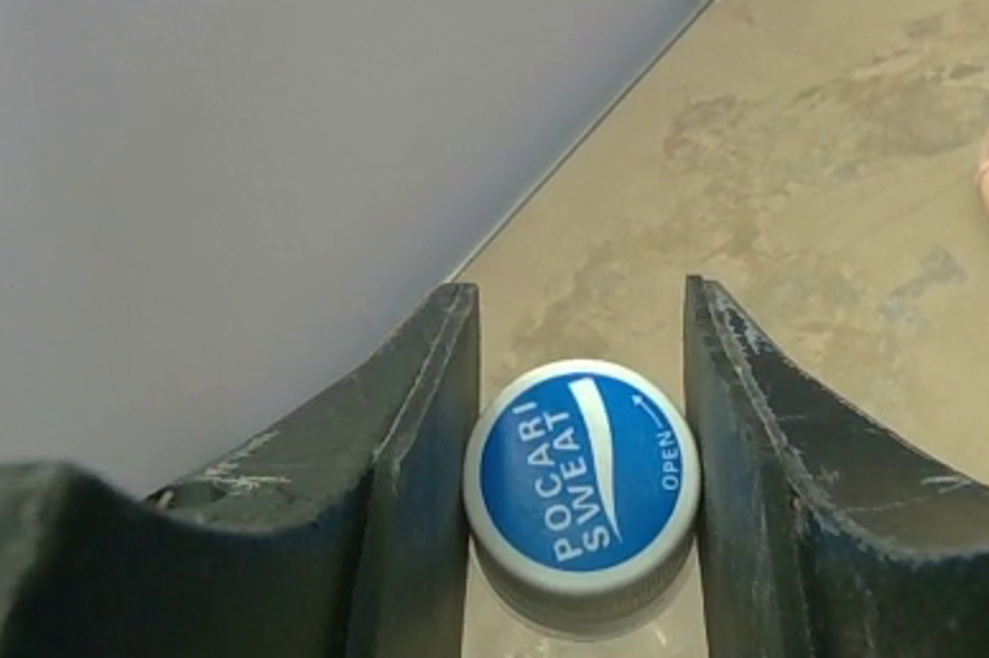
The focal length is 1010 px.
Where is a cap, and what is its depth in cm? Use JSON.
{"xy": [582, 455], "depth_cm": 11.9}
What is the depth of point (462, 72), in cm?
83.2
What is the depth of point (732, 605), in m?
0.10
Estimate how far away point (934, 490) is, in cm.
7.4
